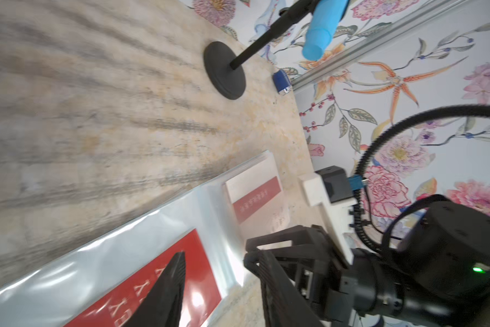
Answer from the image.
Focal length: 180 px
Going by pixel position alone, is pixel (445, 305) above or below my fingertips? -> Pixel (445, 305) appears below the fingertips in the picture.
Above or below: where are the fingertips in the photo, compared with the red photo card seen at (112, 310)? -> In the photo, the fingertips are above the red photo card seen at (112, 310).
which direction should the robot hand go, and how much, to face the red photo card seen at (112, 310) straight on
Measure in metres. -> The in-plane displacement between the gripper axis and the red photo card seen at (112, 310) amounts to 0.100 m left and 0.100 m down.
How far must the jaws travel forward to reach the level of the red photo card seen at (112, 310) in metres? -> Moving straight along its axis, the tool tip reaches the level of the red photo card seen at (112, 310) after 0.028 m.
